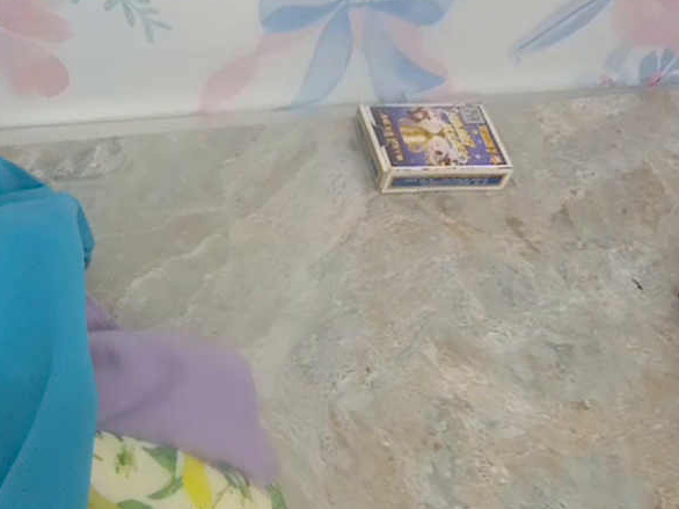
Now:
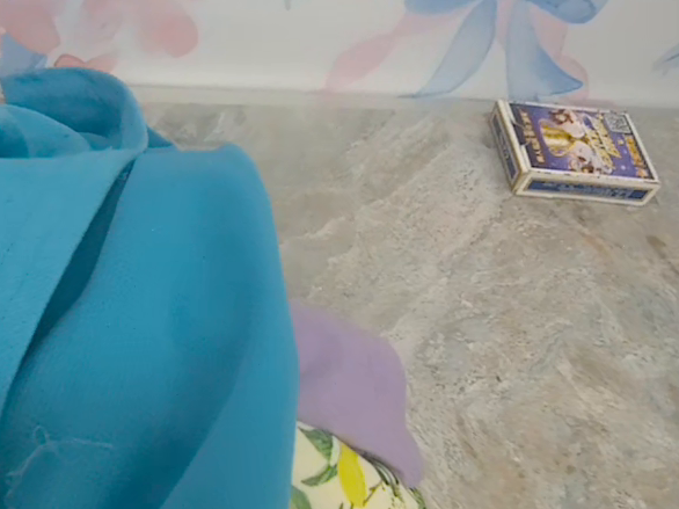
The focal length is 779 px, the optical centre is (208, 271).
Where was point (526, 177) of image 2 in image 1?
[388, 176]
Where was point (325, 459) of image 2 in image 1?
[169, 473]
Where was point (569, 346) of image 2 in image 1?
[435, 330]
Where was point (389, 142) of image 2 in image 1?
[261, 156]
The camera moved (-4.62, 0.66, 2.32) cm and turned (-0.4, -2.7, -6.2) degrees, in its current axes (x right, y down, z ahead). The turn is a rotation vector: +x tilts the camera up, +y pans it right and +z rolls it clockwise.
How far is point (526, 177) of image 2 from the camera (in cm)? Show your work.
Match in image 1: (388, 176)
Lens distortion: small
Without the rotation = (388, 176) rotated by (0.4, 2.7, 6.2) degrees = (437, 192)
Shift in x = 437 - 526 = -89 px
Pixels from centre = 437 - 208 = 229 px
Depth = (focal length · move right - pixels from centre · move ahead) / shift = (779 · (-4.62) - 229 · 2.32) / (-89) = (-3598.98 - 531.28) / (-89) = -4130.26 / (-89) = 46.4 cm
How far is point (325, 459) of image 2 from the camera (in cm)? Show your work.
Match in image 1: (169, 473)
Lens distortion: small, but non-square pixels can throw off triangulation
Estimated depth ≈ 25.8 cm
